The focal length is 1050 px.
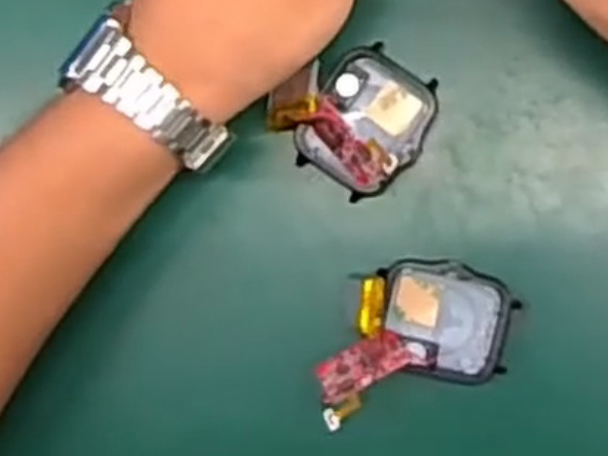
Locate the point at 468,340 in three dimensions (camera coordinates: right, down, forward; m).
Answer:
(0.056, 0.039, 0.360)

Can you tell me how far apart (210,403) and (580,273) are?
139 millimetres

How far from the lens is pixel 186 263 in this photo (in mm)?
376

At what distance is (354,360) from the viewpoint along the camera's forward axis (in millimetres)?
353

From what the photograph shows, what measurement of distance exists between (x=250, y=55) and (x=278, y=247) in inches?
3.47

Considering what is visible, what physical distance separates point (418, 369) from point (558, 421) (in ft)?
0.171

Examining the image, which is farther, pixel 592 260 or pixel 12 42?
pixel 12 42

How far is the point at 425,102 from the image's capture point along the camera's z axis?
35.8cm

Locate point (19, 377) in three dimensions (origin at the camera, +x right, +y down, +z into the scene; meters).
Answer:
(-0.096, 0.050, 0.353)

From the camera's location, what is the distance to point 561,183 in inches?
13.97

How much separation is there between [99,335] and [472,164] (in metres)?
0.145

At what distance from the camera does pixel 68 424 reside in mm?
373

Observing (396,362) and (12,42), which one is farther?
(12,42)

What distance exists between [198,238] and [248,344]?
0.042 metres

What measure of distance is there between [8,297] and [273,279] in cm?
9.7

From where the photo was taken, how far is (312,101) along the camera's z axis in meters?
0.354

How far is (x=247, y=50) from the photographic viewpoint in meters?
0.308

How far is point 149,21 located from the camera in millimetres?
313

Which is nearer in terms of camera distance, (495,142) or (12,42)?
(495,142)

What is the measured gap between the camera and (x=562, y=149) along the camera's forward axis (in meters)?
0.356

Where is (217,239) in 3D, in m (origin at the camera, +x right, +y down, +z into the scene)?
(-0.031, 0.004, 0.376)
